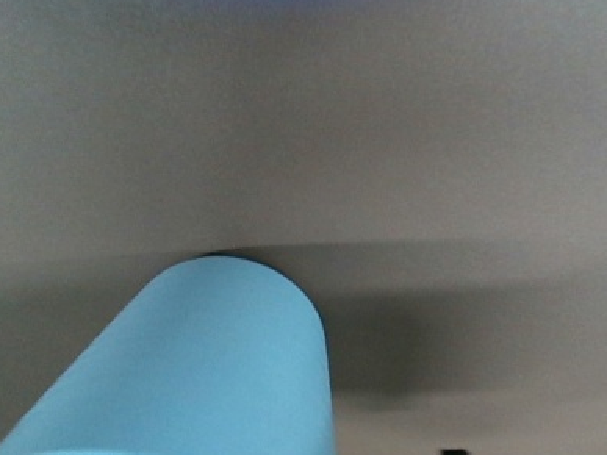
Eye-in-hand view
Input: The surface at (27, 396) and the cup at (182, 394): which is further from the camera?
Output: surface at (27, 396)
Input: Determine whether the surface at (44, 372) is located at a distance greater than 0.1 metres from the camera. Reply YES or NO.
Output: YES
